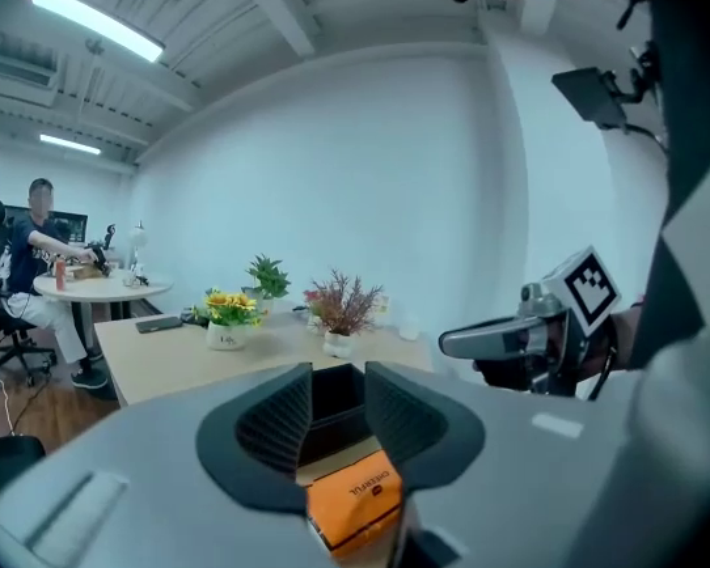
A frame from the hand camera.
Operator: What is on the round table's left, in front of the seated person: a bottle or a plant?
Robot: A reddish bottle or can
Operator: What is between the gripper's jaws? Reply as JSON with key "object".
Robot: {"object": "orange pack"}
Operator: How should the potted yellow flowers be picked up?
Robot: By the white pot, kept upright
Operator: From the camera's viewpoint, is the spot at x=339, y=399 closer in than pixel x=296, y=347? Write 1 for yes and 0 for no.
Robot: 1
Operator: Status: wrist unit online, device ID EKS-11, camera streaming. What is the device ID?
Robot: EKS-11
